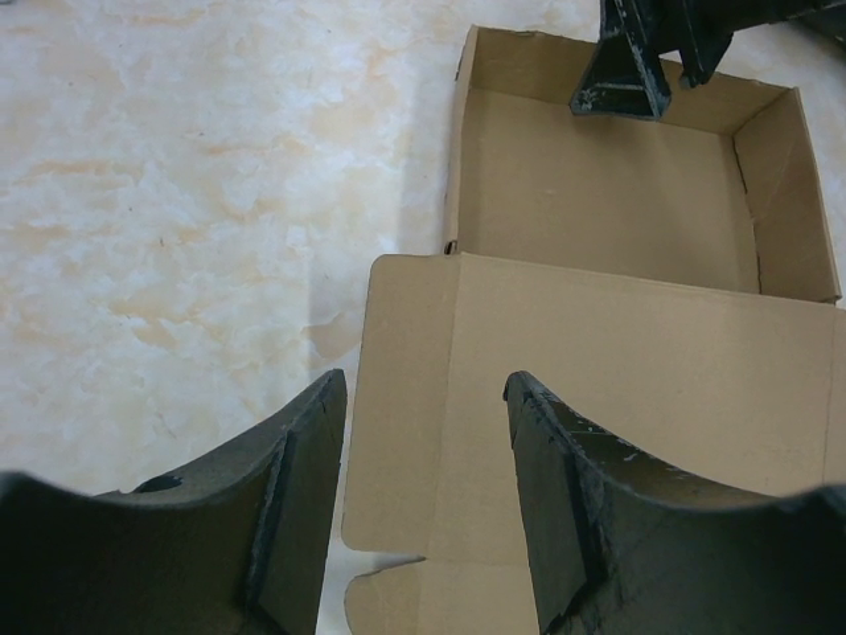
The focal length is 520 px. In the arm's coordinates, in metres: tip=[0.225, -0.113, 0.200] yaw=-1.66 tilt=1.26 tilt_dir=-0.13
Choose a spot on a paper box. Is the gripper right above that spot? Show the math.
Paper box: at (610, 344)
Where the gripper would land: (401, 455)
Error right in the image ≈ 0.124 m
Error up in the image ≈ 0.065 m
Image right, in the arm's axes = (cos(yaw), sin(yaw)) = (cos(-1.66), sin(-1.66)) = (-0.089, -0.996)
Image up, in the arm's axes = (-sin(yaw), cos(yaw)) = (0.996, -0.089)
Move = error right * image right + error up * image up = 0.124 * (-0.089, -0.996) + 0.065 * (0.996, -0.089) = (0.054, -0.129) m
Target = tip + move = (0.225, -0.113) + (0.054, -0.129) = (0.279, -0.242) m
Length of the move = sqrt(0.054^2 + (-0.129)^2) = 0.140 m
Lined up (within 0.02 m)? 0.140 >= 0.02, so no
